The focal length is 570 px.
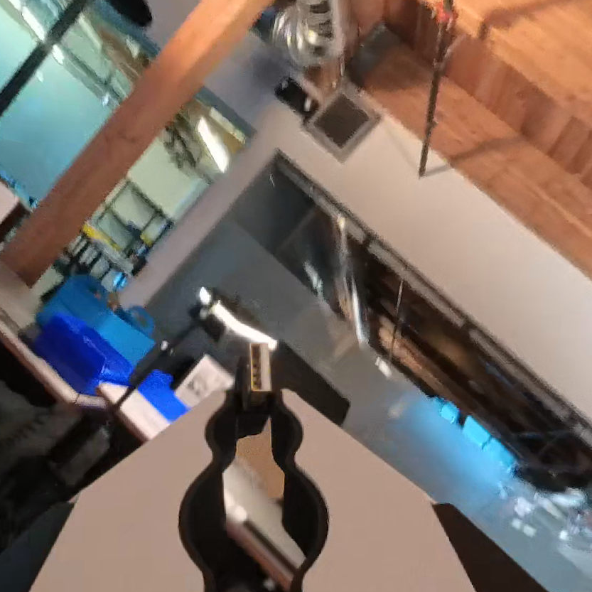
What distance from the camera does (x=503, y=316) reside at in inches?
156.12

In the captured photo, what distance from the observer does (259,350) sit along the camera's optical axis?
141 millimetres

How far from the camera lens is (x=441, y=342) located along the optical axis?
4.103m

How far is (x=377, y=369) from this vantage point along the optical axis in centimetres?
409.4

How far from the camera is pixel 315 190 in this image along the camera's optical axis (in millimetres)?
4440

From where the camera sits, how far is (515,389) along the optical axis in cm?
392.9

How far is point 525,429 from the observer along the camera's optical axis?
12.610 ft

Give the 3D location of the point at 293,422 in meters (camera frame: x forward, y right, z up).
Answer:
(0.116, -0.001, -0.026)

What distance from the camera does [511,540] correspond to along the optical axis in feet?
11.961

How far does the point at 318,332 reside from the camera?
421.6 cm
